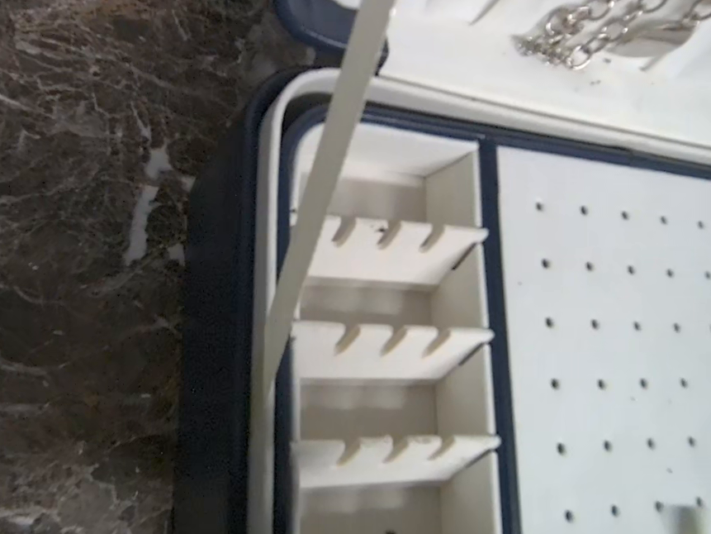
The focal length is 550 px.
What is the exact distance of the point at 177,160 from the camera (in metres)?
0.180

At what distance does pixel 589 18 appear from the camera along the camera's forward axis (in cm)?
16.2

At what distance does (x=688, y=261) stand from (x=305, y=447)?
12.9cm

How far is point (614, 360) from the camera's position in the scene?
16.1cm

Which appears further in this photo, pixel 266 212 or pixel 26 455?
pixel 26 455

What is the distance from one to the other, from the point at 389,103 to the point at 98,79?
0.321 ft

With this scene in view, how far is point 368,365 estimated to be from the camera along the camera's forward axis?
0.443 ft

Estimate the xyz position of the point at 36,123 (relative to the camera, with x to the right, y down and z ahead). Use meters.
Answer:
(-0.100, -0.042, 0.159)

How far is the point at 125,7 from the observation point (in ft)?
0.583

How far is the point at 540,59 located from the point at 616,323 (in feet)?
0.237

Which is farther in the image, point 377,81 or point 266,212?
point 377,81

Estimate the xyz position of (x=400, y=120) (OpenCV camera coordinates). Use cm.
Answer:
(1.0, -3.4, 13.9)

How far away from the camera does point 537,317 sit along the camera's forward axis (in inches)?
5.91

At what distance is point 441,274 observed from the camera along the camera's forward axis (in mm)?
153

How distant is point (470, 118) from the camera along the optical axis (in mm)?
156

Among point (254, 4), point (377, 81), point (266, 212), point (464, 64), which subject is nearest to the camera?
point (266, 212)

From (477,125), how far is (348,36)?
4.1 cm

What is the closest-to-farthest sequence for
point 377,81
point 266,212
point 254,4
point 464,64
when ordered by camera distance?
point 266,212 → point 377,81 → point 464,64 → point 254,4

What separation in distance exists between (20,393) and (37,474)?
22 mm

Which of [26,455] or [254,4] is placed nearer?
[26,455]

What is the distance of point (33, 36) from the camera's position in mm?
162

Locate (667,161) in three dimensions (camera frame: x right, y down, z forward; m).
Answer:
(0.090, -0.030, 0.183)

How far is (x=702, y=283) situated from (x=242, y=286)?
140mm
